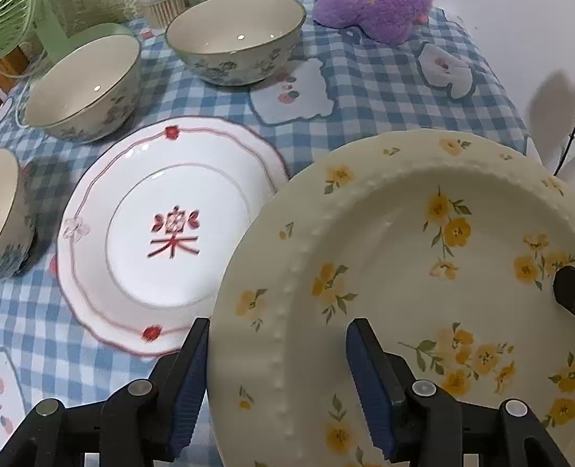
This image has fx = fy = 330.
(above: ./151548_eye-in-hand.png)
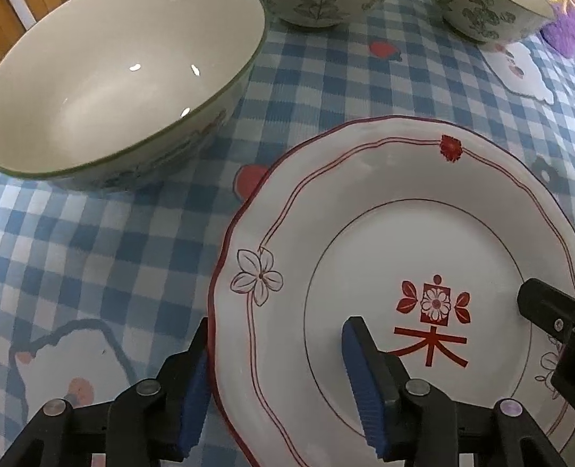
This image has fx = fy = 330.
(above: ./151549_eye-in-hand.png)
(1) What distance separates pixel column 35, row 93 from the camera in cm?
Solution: About 11.0 cm
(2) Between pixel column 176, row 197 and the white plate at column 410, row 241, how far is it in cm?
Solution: About 11.3 cm
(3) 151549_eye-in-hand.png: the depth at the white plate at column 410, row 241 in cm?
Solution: About 14.2 cm
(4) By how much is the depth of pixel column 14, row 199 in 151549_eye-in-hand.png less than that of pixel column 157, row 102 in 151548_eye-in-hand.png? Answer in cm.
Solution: 14.9 cm
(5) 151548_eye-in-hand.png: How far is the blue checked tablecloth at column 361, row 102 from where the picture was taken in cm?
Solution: About 27.6 cm
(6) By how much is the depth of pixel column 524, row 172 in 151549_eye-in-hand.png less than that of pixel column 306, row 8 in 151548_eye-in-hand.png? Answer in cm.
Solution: 22.4 cm
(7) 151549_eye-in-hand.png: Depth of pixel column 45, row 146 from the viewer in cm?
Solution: About 11.7 cm
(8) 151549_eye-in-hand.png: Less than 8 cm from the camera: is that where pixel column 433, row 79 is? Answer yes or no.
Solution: No
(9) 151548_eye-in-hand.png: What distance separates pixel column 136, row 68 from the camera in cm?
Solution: About 22.9 cm
